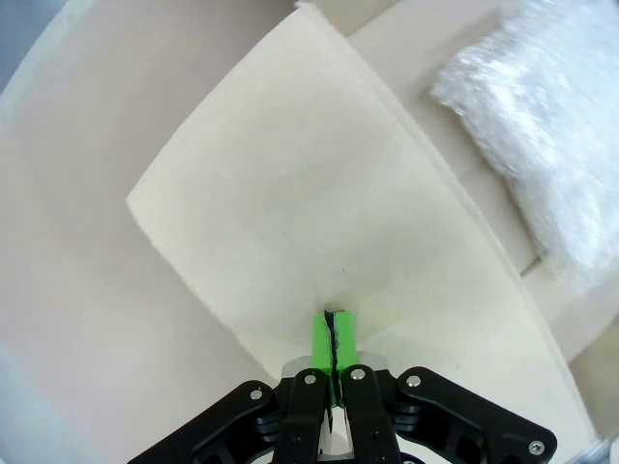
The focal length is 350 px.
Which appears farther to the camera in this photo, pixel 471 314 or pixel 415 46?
pixel 415 46

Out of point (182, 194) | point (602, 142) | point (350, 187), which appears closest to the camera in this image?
point (350, 187)

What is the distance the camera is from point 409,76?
7.94 inches

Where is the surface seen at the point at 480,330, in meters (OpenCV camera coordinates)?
(0.072, 0.039, 0.130)

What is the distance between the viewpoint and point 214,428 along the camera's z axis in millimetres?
83

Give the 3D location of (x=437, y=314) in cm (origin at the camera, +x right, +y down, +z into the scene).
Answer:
(5.3, 3.2, 13.4)

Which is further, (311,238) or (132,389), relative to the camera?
(132,389)

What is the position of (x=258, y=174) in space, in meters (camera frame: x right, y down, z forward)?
(-0.019, -0.024, 0.138)

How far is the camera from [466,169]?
0.693 ft

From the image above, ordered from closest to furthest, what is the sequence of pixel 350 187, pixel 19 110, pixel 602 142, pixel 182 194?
1. pixel 350 187
2. pixel 182 194
3. pixel 602 142
4. pixel 19 110

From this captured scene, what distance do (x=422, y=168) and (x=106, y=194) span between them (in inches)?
9.11

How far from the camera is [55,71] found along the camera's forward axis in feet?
0.73

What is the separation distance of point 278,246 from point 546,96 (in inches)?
8.39

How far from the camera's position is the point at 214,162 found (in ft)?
0.47

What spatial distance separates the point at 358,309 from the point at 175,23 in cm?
22.6

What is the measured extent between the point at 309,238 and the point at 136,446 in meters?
0.34

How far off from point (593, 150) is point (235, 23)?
277 millimetres

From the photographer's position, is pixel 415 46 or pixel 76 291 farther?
pixel 76 291

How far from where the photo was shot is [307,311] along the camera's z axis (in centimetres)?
15.3

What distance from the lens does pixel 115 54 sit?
0.707 feet

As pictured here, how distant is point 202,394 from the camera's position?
0.892 feet

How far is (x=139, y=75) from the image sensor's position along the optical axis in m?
0.22

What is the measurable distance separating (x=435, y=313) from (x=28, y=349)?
16.21 inches
